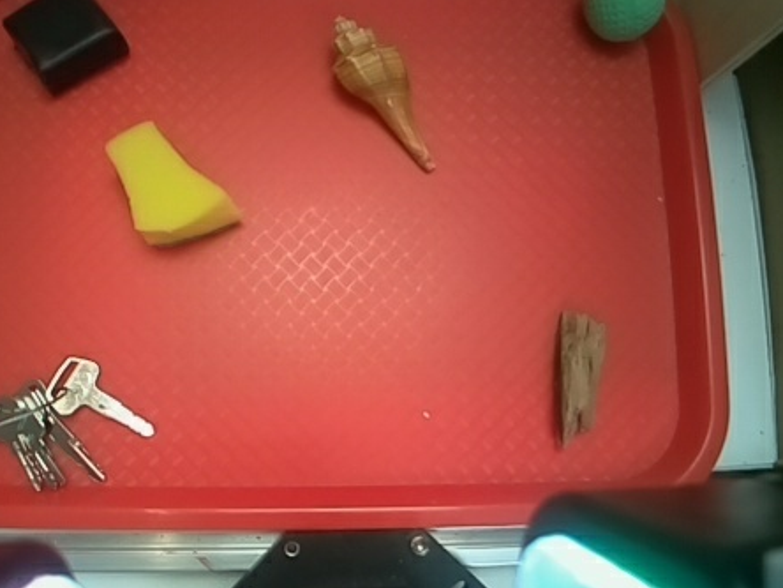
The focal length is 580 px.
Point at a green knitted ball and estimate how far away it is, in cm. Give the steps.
Position in the image: (623, 0)
Opposite edges: (584, 0), (665, 0)
Size in the image = 665 - 584 = 81 px
True size ≈ 4.2 cm
Distance from the camera = focal length × true size / size in the image = 580 × 4.2 / 81 = 30.1 cm
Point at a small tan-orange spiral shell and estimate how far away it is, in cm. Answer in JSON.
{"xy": [381, 87], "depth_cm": 29.8}
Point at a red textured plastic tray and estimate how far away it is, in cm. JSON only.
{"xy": [305, 295], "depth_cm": 30.2}
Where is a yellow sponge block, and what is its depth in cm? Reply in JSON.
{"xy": [170, 189], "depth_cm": 28.5}
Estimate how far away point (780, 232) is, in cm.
30.1
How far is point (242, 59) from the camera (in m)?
0.308
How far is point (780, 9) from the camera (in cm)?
24.2
